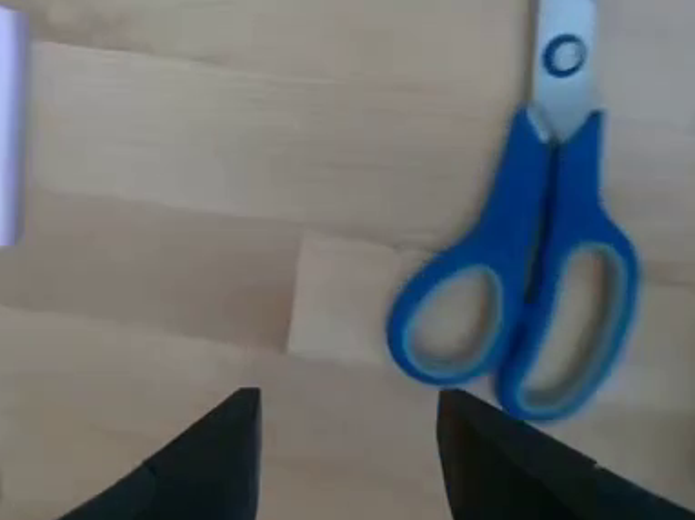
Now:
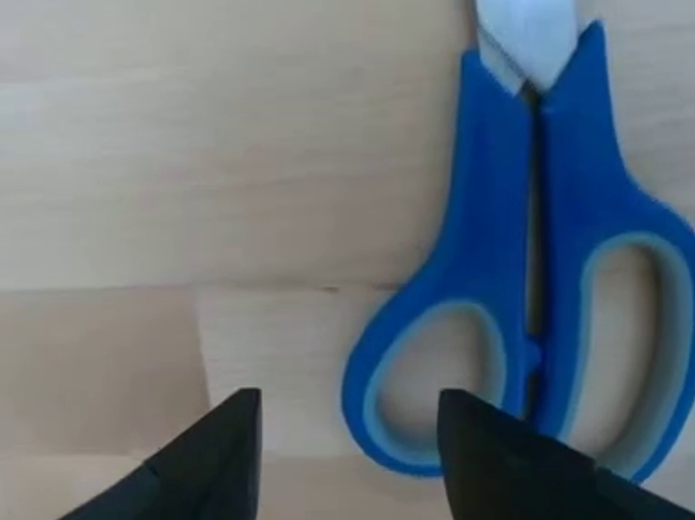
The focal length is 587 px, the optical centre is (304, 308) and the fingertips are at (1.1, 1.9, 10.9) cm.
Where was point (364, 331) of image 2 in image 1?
[414, 278]
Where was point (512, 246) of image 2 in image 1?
[522, 237]
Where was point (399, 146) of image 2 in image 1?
[462, 159]
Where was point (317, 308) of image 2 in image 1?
[383, 257]
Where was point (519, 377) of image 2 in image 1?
[508, 327]
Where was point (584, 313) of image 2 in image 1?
[558, 290]
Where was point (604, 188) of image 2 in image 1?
[586, 212]
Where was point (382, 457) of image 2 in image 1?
[411, 368]
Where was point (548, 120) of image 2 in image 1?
[560, 163]
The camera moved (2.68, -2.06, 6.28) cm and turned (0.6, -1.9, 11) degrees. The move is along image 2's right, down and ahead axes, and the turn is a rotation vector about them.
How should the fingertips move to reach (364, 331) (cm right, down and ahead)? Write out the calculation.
Match in image 1: (414, 278)
Lens distortion: small
Without the rotation = (414, 278) rotated by (-0.6, 1.9, -11) degrees = (427, 262)
Parallax in y = 262 − 331 = -69 px
Pixels from centre = 262 − 308 = -46 px
Depth = (focal length × move down − pixels from centre × move ahead) / parallax = (587 × (-2.06) − (-46) × 6.28) / (-69) = (-1209.22 − (-288.88)) / (-69) = -920.34 / (-69) = 13.3 cm
Right of the camera = (x − centre x) × depth / focal length = (364 − 304) × 13.3 / 587 = 1.4 cm
Down from the camera = (y − centre y) × depth / focal length = (331 − 308) × 13.3 / 587 = 0.5 cm
Offset = (right, down, depth) − fingertips = (1.4, 0.5, 13.3) − (1.1, 1.9, 10.9) = (0.3, -1.4, 2.4) cm
If I closed now, would that point be between the fingertips? no
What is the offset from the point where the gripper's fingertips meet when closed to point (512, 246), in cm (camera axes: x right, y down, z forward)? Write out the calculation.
Match in image 1: (522, 237)
Lens distortion: small
Without the rotation = (522, 237) rotated by (-0.6, 1.9, -11) degrees = (527, 200)
Parallax in y = 200 − 246 = -46 px
Pixels from centre = 200 − 308 = -108 px
Depth = (focal length × move down − pixels from centre × move ahead) / parallax = (587 × (-2.06) − (-108) × 6.28) / (-46) = (-1209.22 − (-678.24)) / (-46) = -530.98 / (-46) = 11.5 cm
Right of the camera = (x − centre x) × depth / focal length = (512 − 304) × 11.5 / 587 = 4.1 cm
Down from the camera = (y − centre y) × depth / focal length = (246 − 308) × 11.5 / 587 = -1.2 cm
Offset = (right, down, depth) − fingertips = (4.1, -1.2, 11.5) − (1.1, 1.9, 10.9) = (3.0, -3.1, 0.6) cm
If I closed now, would that point be between the fingertips? no
